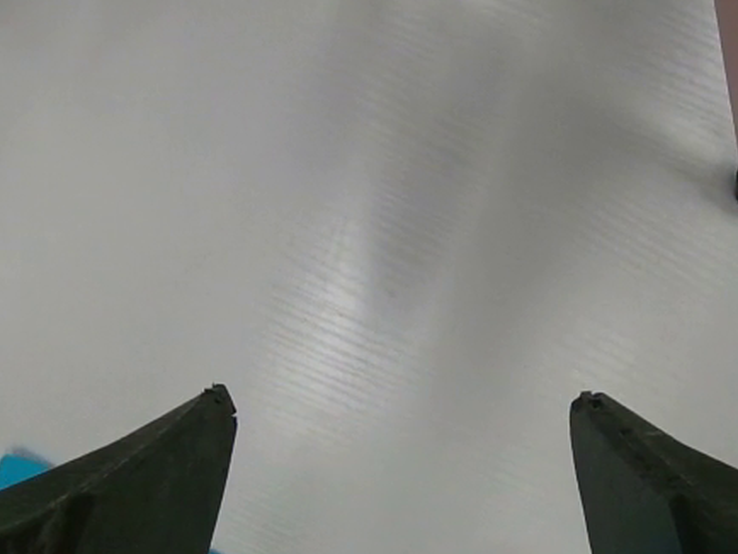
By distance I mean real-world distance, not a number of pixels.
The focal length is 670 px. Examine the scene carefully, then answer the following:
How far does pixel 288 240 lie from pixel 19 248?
4.95 inches

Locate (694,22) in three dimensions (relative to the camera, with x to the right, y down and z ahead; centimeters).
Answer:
(13.5, -10.6, 27.1)

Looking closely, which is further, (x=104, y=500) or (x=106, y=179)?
(x=106, y=179)

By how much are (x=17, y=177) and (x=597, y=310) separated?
0.268 metres

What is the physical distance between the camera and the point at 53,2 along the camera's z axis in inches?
12.05

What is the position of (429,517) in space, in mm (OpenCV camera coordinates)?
(29, 117, 314)

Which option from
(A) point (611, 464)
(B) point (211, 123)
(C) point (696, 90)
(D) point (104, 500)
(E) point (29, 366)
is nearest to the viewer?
(D) point (104, 500)

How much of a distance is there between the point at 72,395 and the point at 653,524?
30.1 cm

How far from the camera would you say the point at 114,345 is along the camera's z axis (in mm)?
323

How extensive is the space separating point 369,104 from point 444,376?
125 mm

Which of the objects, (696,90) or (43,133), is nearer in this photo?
(696,90)

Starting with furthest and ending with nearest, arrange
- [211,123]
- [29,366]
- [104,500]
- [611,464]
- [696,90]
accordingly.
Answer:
1. [29,366]
2. [211,123]
3. [696,90]
4. [611,464]
5. [104,500]

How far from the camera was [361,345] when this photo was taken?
1.008 feet

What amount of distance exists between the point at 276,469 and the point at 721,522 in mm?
271

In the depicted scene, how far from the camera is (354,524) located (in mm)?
319

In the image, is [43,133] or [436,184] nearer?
[436,184]

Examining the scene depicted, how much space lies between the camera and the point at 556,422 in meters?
0.300

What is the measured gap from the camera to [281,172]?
30.2 cm

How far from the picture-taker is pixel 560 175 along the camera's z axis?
286 mm

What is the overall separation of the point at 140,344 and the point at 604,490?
0.829 ft

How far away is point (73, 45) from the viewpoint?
0.307 m

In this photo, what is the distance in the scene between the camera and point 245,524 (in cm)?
32.6

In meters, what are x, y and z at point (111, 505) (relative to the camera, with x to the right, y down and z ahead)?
(-0.036, 0.032, 0.094)
